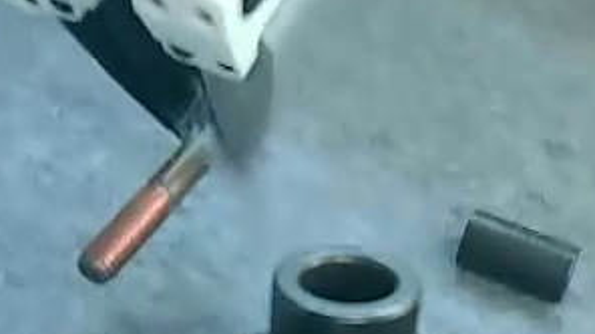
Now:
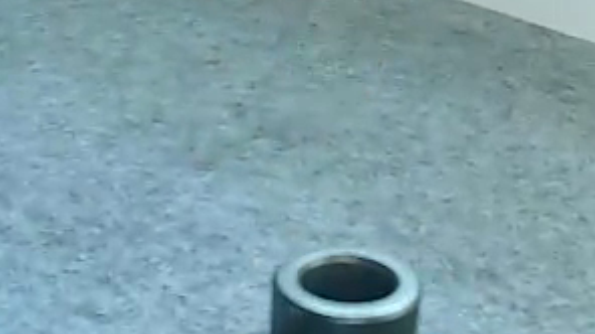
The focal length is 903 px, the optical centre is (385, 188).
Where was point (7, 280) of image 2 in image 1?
out of view
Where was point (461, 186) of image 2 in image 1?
[355, 50]
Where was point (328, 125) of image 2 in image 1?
out of view
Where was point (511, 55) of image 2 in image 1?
out of view
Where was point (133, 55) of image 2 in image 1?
out of view
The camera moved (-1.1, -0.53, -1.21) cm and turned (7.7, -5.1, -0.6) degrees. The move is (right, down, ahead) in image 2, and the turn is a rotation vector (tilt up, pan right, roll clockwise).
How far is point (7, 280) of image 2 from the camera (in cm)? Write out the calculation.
Match in image 1: out of view, so can't triangulate
Depth ≈ 31.6 cm
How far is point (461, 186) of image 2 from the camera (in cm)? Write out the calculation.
Match in image 1: (355, 50)
Lens distortion: small
With the camera's turn undone = (355, 50) rotated by (-7.7, 5.1, 0.6) degrees = (436, 173)
Parallax in x = 436 - 461 = -25 px
Pixels from centre = 436 - 385 = 51 px
Depth = (focal length · move right - pixels from centre · move ahead) / parallax = (903 · (-1.1) - 51 · (-1.21)) / (-25) = (-993.3 - (-61.71)) / (-25) = -931.59 / (-25) = 37.3 cm
